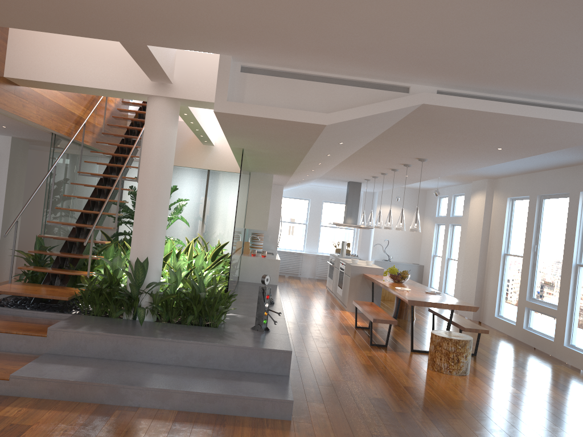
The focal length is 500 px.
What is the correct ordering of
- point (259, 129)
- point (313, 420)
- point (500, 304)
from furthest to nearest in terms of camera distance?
point (500, 304) → point (259, 129) → point (313, 420)

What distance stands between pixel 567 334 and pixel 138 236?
582cm

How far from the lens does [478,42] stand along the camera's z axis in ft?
10.1

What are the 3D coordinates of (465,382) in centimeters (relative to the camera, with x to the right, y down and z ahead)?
(185, 174, 536)

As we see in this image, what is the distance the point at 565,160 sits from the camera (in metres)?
6.73

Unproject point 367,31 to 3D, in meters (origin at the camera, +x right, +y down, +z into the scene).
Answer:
(0.47, -1.15, 3.10)

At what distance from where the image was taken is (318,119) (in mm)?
3908

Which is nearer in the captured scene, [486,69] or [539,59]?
[539,59]

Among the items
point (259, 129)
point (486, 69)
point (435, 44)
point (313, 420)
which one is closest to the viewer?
point (435, 44)

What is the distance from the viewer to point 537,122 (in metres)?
4.14

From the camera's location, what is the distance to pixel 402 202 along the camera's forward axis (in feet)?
44.2

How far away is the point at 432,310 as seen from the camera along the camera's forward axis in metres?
7.66

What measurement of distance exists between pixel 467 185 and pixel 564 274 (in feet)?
13.3

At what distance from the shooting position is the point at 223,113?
390cm

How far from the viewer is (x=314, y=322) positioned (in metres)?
7.70

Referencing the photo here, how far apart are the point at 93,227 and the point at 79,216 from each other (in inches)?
46.2

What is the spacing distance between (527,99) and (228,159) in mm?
5981

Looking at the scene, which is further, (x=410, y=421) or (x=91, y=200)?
(x=91, y=200)

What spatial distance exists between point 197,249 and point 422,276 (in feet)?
23.3

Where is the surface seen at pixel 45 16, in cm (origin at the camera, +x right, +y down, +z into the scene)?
(-169, -138, 346)

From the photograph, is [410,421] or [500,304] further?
[500,304]

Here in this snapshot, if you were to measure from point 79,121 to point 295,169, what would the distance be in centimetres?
307

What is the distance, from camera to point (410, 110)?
163 inches
